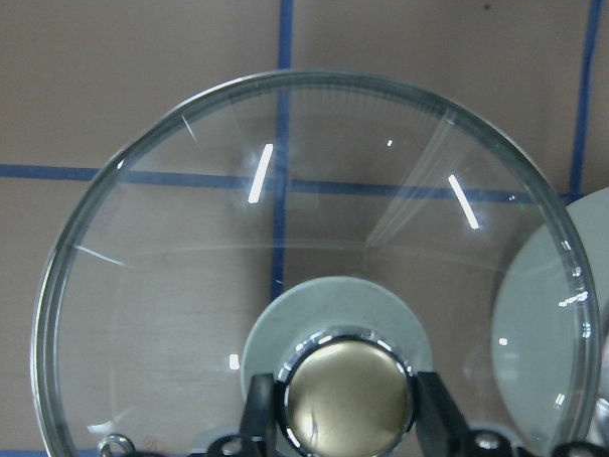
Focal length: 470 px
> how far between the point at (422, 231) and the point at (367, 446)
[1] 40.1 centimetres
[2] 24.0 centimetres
[2]
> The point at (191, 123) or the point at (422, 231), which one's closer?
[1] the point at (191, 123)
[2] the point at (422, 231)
[1]
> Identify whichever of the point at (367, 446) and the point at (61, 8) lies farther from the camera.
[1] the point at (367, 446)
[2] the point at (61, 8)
[2]
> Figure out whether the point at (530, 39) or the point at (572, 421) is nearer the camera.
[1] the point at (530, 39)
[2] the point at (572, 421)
[2]
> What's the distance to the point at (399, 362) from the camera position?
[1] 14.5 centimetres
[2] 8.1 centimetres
[1]
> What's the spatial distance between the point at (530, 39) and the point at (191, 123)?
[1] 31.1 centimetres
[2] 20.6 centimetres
[1]
